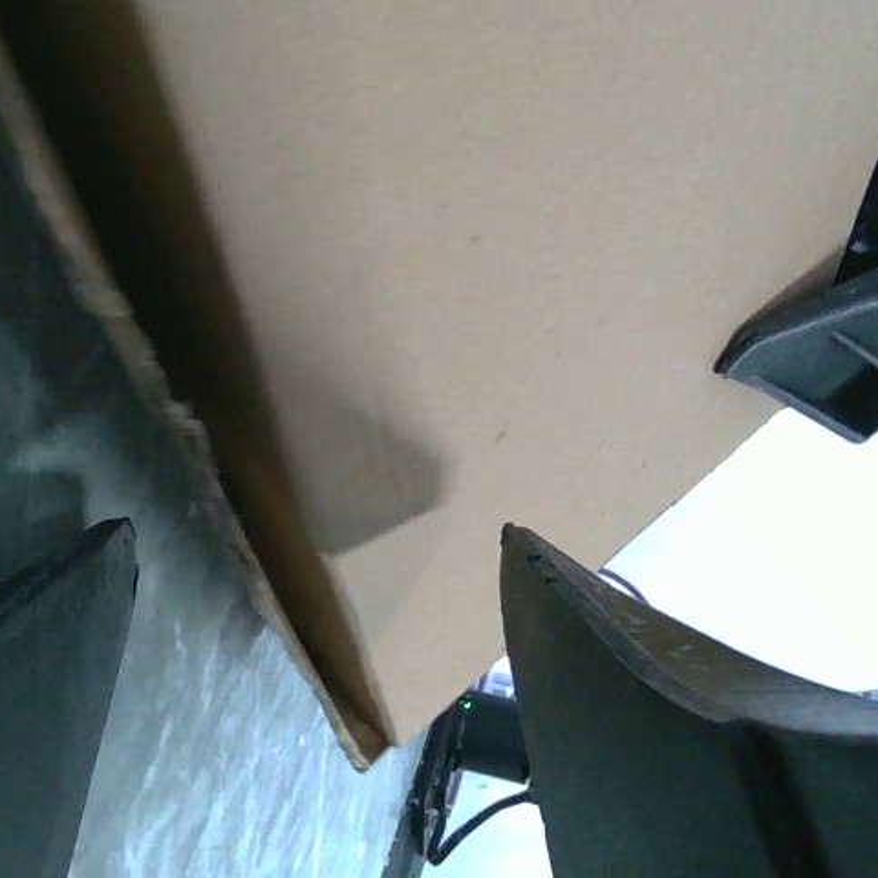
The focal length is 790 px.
How far is the box at pixel (489, 240) in front of your fingers, counting only the gripper's forward direction? Use a full sentence. To be level with the box at pixel (489, 240), the gripper must still advance 2.4 cm.
gripper axis vs the box at pixel (489, 240): inside 4.5 cm? Return a boolean. False
